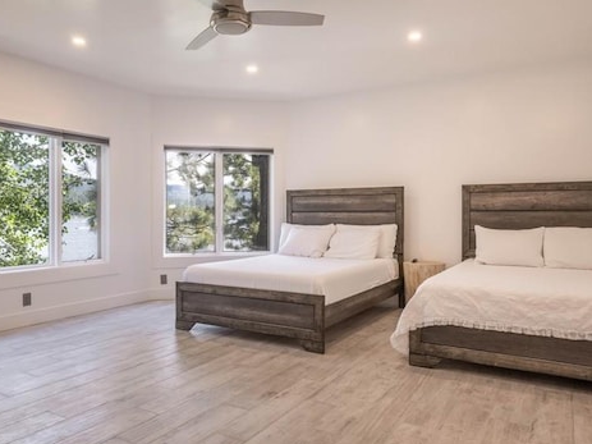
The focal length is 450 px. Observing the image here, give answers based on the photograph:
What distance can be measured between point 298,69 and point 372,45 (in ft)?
3.07

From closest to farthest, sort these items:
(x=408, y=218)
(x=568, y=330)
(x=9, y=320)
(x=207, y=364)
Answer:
1. (x=568, y=330)
2. (x=207, y=364)
3. (x=9, y=320)
4. (x=408, y=218)

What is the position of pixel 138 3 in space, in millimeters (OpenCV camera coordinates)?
(-1107, -1538, 3156)

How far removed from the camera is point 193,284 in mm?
4156

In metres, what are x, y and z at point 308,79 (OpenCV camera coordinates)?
(0.14, -1.59, 5.06)

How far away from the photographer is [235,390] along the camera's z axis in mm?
2767

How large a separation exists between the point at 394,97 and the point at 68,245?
4073 millimetres

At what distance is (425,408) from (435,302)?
813 mm

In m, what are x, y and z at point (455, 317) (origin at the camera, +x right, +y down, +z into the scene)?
(1.08, 0.65, 3.07)

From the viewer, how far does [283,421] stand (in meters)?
2.36

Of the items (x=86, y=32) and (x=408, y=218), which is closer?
(x=86, y=32)

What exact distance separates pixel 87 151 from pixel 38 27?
69.0 inches

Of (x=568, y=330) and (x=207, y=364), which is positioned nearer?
(x=568, y=330)

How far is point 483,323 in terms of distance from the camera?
118 inches

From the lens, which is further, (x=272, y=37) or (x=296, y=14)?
(x=272, y=37)

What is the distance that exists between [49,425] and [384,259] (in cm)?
354

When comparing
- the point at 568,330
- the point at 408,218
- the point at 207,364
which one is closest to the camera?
the point at 568,330

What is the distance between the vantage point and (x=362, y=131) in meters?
5.59

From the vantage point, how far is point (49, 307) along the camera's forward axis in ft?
14.9

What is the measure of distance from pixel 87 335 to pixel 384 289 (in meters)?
2.91

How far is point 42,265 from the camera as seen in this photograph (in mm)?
4638

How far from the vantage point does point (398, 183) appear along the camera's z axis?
17.6 feet

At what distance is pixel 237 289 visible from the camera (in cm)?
394
